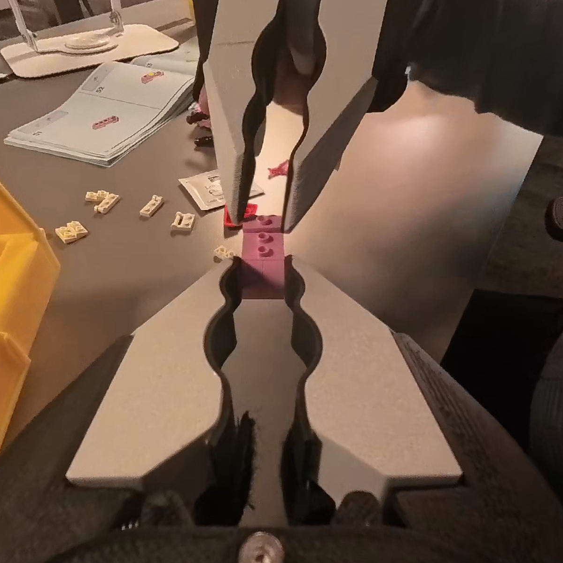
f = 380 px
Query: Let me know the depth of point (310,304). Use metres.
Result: 0.107 metres
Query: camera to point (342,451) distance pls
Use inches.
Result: 2.6 inches
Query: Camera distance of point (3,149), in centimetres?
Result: 35.6 centimetres
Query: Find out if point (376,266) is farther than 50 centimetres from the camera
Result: No
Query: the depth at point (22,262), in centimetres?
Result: 17.3 centimetres
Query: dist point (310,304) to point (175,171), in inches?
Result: 10.4 inches
